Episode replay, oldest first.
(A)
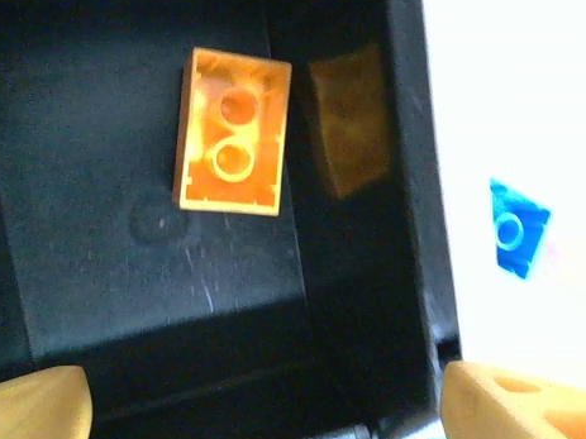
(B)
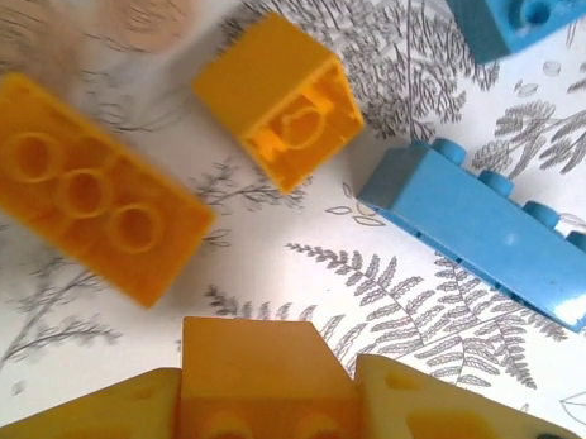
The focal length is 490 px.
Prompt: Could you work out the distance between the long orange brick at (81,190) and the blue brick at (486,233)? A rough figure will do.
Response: It's about 4 inches.

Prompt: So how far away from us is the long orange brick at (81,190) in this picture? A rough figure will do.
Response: Approximately 5 inches.

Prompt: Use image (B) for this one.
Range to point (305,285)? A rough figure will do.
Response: Roughly 6 inches.

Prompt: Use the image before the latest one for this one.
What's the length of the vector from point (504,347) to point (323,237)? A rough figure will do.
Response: ~5 inches

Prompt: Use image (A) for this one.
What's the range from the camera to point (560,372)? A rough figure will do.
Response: 10 inches, roughly.

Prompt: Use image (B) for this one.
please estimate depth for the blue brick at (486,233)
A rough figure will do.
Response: 5 inches, roughly.

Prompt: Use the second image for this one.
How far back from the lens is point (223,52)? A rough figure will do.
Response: 5 inches or so.

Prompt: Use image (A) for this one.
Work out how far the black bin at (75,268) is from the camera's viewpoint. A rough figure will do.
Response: 6 inches or so.

